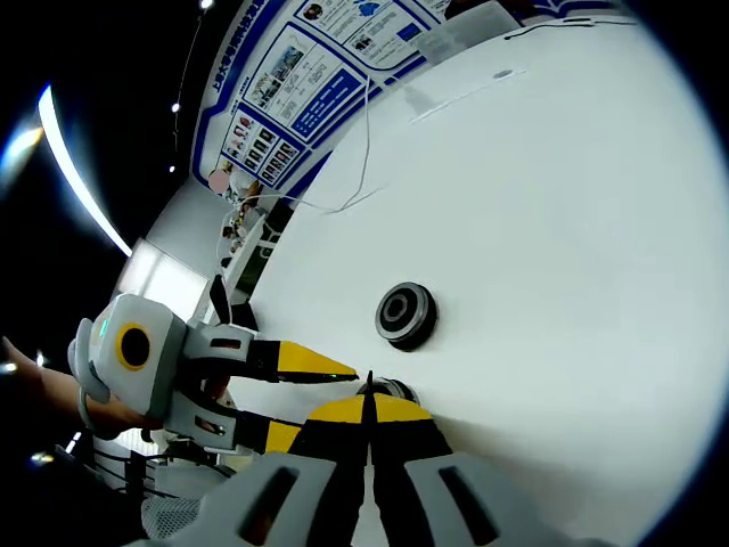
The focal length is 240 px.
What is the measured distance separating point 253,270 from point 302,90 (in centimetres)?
184.3

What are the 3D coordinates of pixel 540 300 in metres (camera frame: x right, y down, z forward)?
(0.090, 0.010, 0.104)

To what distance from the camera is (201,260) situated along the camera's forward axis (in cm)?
351.1

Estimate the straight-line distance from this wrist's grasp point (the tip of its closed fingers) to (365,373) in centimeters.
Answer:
4.7

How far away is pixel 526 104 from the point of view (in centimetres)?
17.5

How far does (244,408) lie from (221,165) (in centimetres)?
401.0

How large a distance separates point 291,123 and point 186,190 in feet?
9.444

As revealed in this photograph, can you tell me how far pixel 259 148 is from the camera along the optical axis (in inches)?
102.17

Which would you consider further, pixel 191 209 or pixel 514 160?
pixel 191 209

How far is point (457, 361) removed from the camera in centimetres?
12.4

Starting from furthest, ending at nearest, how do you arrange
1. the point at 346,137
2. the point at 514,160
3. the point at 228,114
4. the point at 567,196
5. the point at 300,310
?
1. the point at 228,114
2. the point at 346,137
3. the point at 300,310
4. the point at 514,160
5. the point at 567,196

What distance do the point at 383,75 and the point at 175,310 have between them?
440.1 centimetres

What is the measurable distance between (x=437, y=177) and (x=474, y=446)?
0.239m

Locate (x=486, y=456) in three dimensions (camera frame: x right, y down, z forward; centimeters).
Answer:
(5.7, 8.4, 8.3)

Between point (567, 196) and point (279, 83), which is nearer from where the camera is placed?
point (567, 196)

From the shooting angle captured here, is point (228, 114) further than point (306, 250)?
Yes

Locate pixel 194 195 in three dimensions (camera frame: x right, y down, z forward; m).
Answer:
(-3.307, -1.627, 3.466)

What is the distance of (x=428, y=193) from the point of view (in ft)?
0.752

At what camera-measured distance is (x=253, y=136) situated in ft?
7.866

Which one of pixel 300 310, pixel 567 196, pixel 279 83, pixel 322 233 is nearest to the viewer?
pixel 567 196

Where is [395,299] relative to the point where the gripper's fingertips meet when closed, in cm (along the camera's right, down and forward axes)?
(1.3, -5.0, 3.0)

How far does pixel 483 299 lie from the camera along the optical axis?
132 mm

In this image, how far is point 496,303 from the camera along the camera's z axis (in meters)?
0.124

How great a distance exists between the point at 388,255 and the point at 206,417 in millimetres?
199

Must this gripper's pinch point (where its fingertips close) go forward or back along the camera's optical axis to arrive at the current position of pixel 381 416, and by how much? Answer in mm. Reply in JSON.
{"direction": "back", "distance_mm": 39}

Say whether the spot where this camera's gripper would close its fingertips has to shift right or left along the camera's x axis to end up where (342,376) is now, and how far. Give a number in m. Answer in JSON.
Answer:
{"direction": "left", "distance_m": 0.019}

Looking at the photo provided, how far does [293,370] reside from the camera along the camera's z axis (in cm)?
12.1
